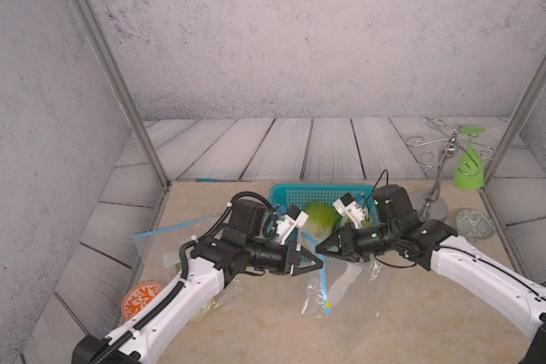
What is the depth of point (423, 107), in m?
1.054
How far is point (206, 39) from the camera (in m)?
0.901
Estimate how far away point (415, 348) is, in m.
0.856
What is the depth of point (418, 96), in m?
1.026
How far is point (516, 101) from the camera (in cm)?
103.1
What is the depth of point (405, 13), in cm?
85.3
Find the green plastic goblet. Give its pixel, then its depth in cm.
(470, 170), 86.7 cm
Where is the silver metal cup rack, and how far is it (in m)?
(442, 137), 0.931 m
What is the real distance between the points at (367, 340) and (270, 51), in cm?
80.8
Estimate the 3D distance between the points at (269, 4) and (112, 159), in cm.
60.0
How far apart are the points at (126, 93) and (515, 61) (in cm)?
110.7
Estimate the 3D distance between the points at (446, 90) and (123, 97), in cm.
94.9
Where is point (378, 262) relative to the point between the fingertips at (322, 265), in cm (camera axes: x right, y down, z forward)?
11.1, -1.5, -5.0
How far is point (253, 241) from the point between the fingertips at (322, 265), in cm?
16.2
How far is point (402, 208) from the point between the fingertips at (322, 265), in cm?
21.5
